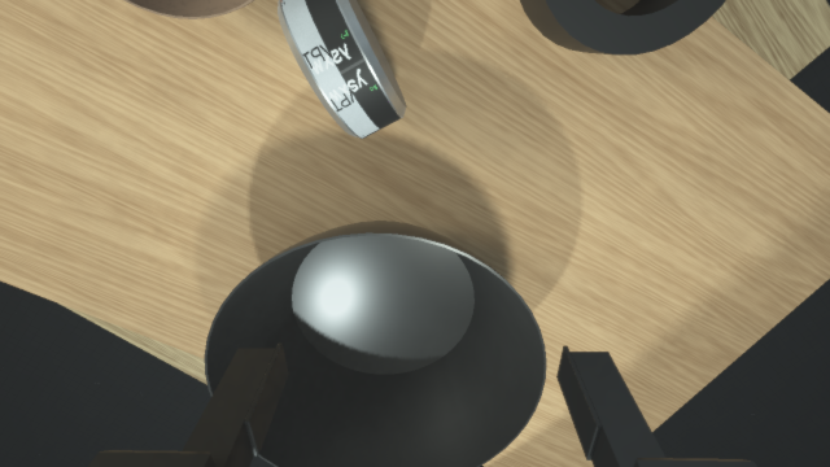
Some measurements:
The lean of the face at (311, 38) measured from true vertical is 70°.
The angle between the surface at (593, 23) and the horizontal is 0°.
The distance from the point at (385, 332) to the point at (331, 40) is 25cm.
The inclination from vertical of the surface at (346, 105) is 63°.
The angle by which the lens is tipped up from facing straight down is 25°.
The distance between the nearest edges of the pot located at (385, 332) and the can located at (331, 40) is 5cm.
